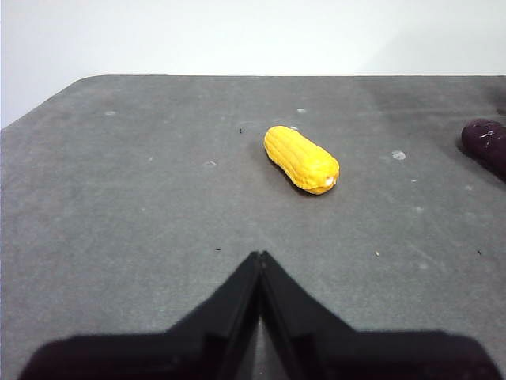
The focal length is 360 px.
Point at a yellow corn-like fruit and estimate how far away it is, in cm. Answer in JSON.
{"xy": [300, 159], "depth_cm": 36.8}
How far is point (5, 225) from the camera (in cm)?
33.6
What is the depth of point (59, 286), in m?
0.274
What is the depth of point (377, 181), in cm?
39.5
